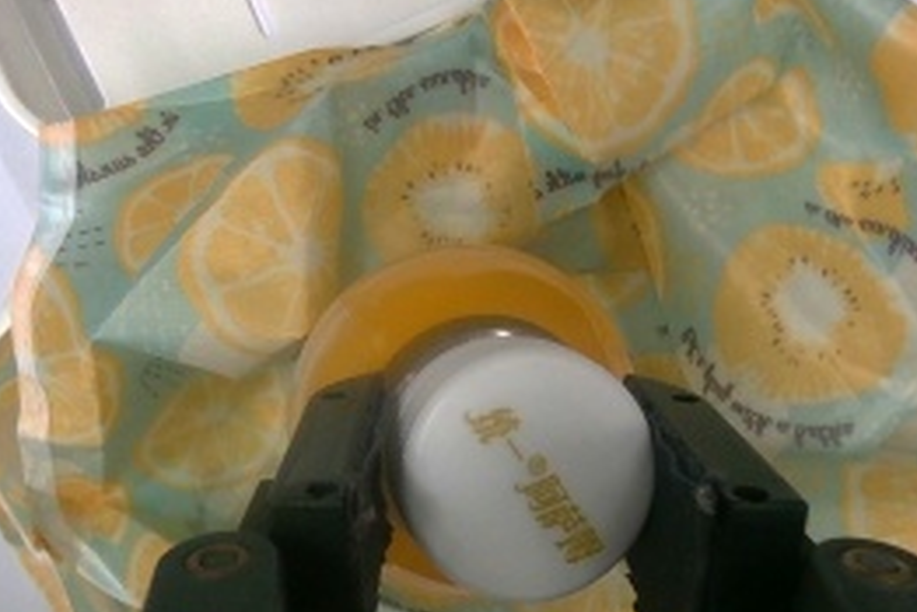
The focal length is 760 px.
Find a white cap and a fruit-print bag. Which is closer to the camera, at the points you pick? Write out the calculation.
White cap: at (523, 480), depth ≈ 9.2 cm
Fruit-print bag: at (757, 152), depth ≈ 20.4 cm
Comparison: 9.2 < 20.4
Closer to the camera: white cap
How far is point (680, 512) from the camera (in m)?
0.085
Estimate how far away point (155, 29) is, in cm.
22.8
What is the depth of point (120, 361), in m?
0.174
